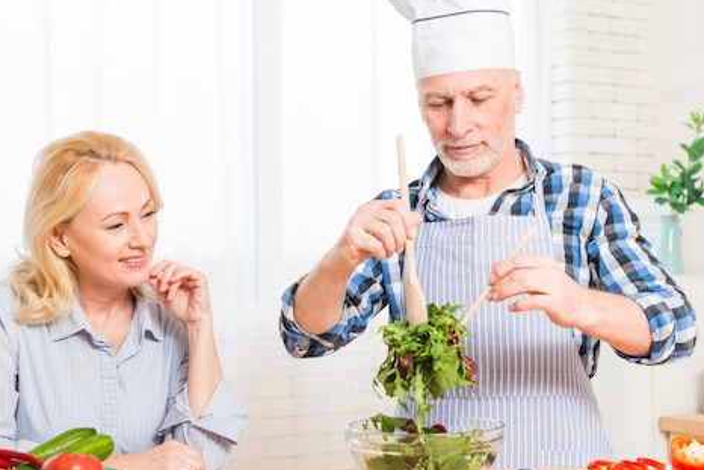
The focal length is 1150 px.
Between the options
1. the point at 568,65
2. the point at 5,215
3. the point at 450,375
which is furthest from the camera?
the point at 568,65

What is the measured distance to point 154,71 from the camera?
4.33 metres

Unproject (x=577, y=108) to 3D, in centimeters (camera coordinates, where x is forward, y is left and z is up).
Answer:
(519, -102, 57)

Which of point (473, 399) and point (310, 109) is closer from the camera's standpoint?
point (473, 399)

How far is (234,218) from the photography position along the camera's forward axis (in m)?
4.47

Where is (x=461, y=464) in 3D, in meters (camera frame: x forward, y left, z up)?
(2.06, -0.20, -0.41)

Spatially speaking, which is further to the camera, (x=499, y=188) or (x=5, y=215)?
(x=5, y=215)

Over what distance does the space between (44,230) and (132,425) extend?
0.52m

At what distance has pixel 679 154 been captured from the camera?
518 cm

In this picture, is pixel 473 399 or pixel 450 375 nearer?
pixel 450 375

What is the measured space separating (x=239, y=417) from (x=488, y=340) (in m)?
0.63

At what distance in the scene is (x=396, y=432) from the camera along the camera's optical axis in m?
2.15

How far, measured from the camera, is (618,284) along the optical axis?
2.73 meters

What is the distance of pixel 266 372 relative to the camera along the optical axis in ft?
14.8

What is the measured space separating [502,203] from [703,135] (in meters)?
2.44

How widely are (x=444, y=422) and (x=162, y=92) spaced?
2316 mm

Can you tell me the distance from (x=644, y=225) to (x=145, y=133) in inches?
79.8

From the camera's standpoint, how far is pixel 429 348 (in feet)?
6.94

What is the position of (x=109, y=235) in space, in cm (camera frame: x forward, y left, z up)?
(276, 58, 0)

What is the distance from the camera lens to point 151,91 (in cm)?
433

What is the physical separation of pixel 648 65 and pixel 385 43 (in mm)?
1334

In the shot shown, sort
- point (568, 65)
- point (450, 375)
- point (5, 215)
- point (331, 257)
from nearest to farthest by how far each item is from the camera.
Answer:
point (450, 375), point (331, 257), point (5, 215), point (568, 65)

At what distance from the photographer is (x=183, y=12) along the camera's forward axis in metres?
4.41
